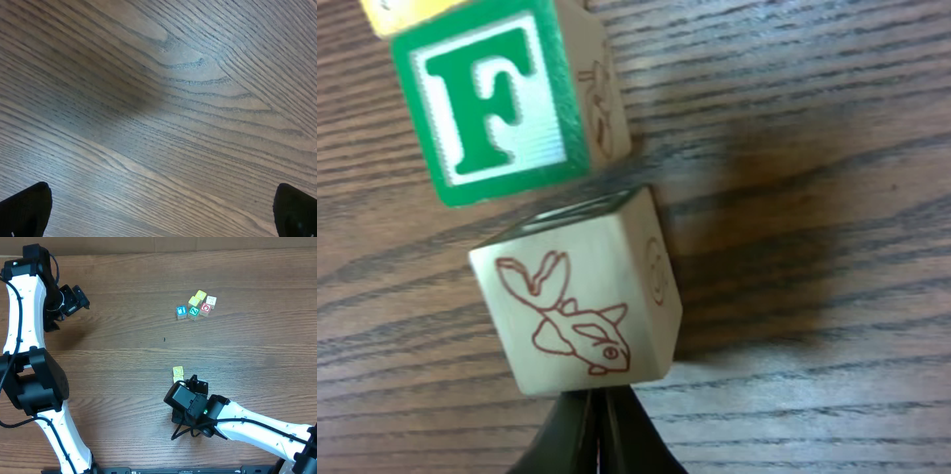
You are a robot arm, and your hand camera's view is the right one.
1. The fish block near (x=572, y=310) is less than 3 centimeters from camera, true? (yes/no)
No
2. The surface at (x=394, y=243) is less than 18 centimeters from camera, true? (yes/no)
Yes
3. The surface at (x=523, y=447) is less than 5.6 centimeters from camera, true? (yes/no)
No
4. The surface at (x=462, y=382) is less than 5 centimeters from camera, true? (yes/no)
No
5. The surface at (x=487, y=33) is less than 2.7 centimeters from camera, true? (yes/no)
No
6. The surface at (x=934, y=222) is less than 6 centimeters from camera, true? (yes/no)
No
